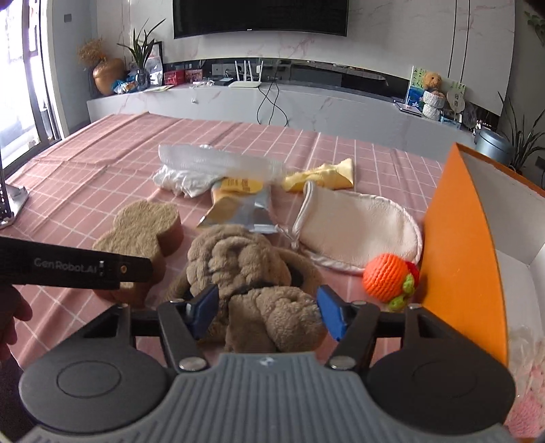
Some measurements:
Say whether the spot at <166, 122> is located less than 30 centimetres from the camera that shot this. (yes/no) no
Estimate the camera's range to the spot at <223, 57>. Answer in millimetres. In camera coordinates, the spot at <223, 57> has a depth of 1495 millimetres.
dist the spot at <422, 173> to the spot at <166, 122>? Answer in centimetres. Going straight from the spot at <422, 173> to the spot at <166, 122> covers 59.7 centimetres.
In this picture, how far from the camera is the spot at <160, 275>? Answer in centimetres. In camera coordinates, the spot at <160, 275> has a depth of 21.5 centimetres.
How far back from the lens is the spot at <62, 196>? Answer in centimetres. Relative to the camera, the spot at <62, 196> sits at a depth of 33.0 centimetres.
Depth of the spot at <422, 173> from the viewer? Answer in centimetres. Relative to the camera, the spot at <422, 173> sits at a depth of 39.9 centimetres.
